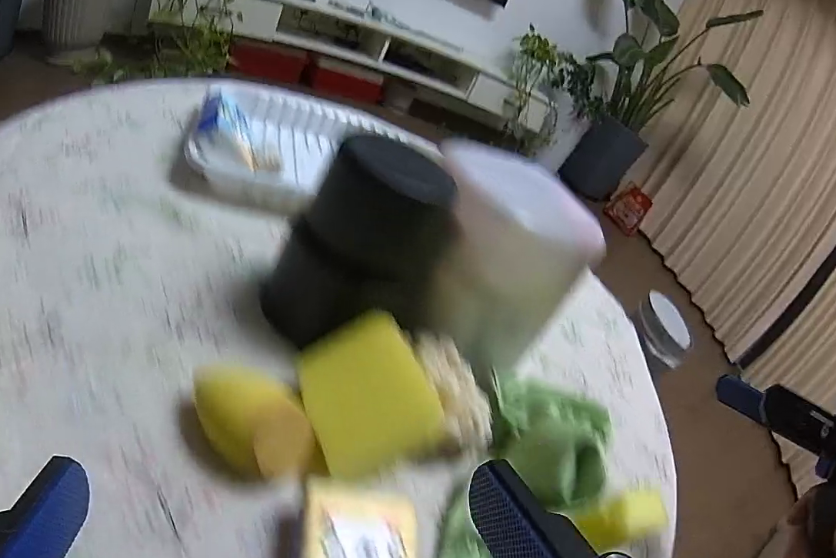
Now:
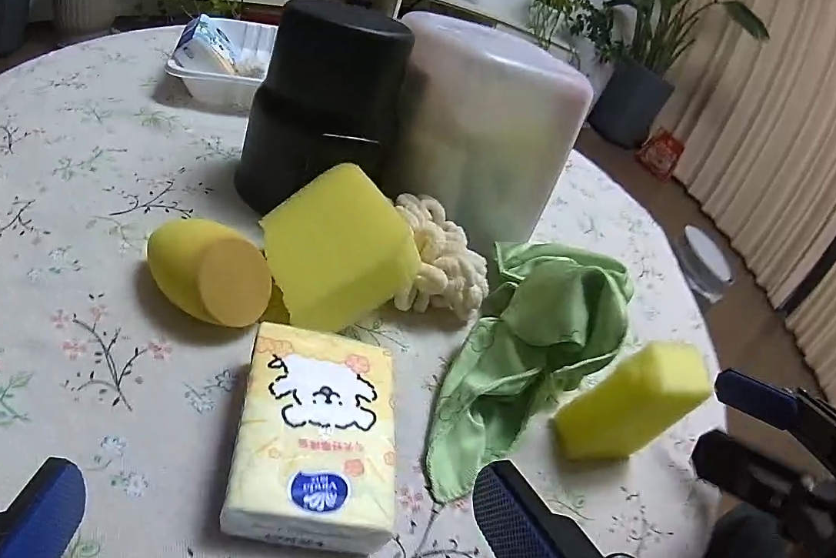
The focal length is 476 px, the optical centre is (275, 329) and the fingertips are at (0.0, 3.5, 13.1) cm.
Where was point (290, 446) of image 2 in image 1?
out of view
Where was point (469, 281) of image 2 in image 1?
[476, 425]
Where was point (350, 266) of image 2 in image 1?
[384, 427]
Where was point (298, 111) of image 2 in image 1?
[339, 257]
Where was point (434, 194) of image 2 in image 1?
[450, 333]
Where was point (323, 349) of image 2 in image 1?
[361, 507]
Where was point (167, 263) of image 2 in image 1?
[219, 418]
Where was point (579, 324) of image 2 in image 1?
[569, 480]
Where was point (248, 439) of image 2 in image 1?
out of view
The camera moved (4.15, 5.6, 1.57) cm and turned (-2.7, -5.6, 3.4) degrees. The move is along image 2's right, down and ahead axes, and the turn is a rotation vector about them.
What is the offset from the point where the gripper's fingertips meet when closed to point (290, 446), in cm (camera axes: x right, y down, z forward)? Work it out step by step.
In image 1: out of view, so can't triangulate
Depth ≈ 14.1 cm
Right of the camera = (x - centre x) × depth / focal length = (290 - 275) × 14.1 / 476 = 0.4 cm
Down from the camera = (y - centre y) × depth / focal length = (446 - 329) × 14.1 / 476 = 3.5 cm
From the fingertips = (right, down, depth) - fingertips = (0.4, 3.5, 14.1) - (0.0, 3.5, 13.1) = (0.4, 0.0, 1.0) cm
Would closing now pinch that exact spot? maybe
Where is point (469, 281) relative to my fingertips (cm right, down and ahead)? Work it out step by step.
In image 1: (476, 425)
Lens distortion: too large to triangulate
Depth ≈ 20.0 cm
Right of the camera ≈ 8.7 cm
Down from the camera ≈ -2.2 cm
From the fingertips = (right, down, depth) - fingertips = (8.7, -2.2, 20.0) - (0.0, 3.5, 13.1) = (8.7, -5.7, 6.9) cm
Would closing now pinch that exact spot? no
